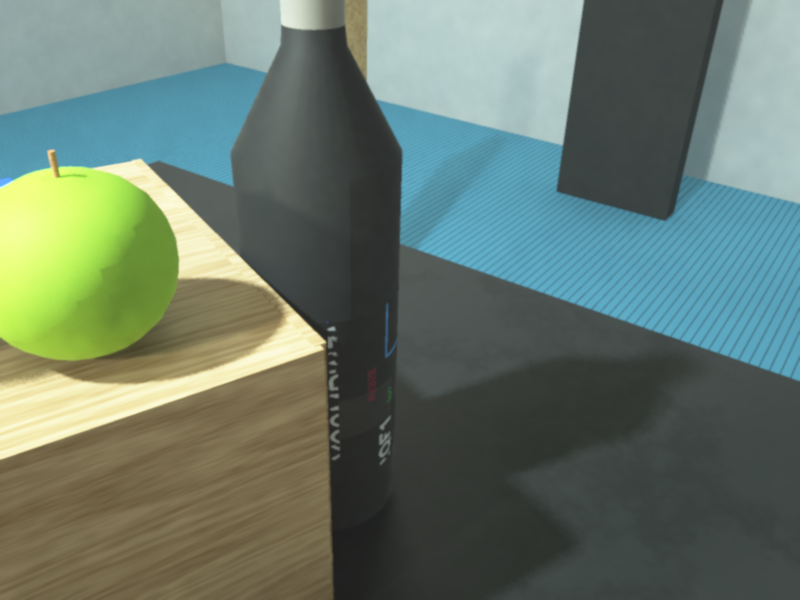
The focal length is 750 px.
90 centimeters: is the bottle seen at (329, 235) farther than that from the camera? Return a boolean.
False
how far between the bottle seen at (329, 235) and the point at (8, 281)
[centimeters] Number only.
14.6
What's the distance between the point at (101, 250) and the point at (133, 94), in centimeters? Number only.
427.9
Determine the additional camera distance of the point at (450, 126) over the point at (101, 250). [centimeters] Number only.
355.2
How far into the scene is the point at (133, 94), counting from the camera, in centimeters? Number only.
415.9
